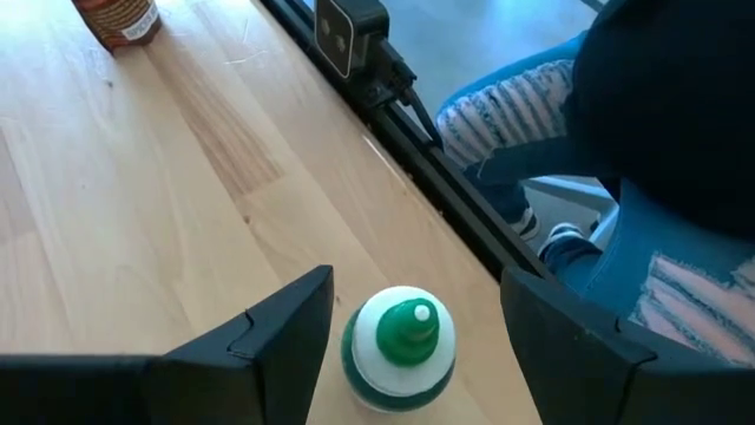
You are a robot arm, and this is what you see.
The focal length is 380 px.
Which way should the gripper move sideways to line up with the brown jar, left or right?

Left

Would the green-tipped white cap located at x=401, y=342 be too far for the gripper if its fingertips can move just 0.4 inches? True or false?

True

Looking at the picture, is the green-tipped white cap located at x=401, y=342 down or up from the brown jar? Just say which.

Down

